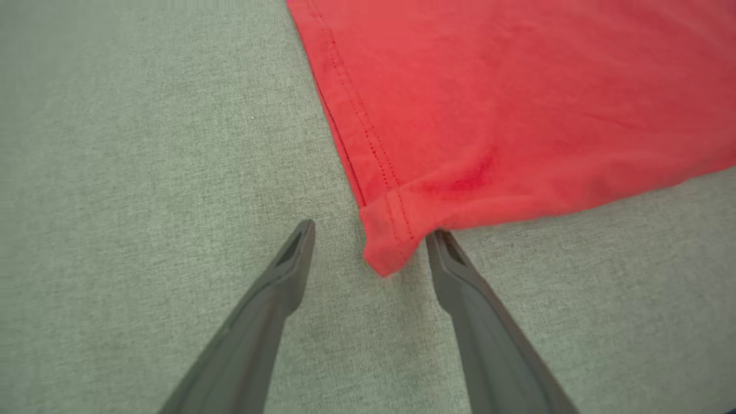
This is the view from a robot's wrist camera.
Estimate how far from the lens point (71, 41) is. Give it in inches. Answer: 7.2 in
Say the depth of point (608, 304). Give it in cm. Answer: 11.4 cm
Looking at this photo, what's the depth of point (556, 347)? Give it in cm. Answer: 10.8 cm
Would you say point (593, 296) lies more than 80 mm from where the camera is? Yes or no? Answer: yes
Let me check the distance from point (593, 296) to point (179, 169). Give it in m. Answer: 0.193 m
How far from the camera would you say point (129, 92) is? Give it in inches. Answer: 6.0 in
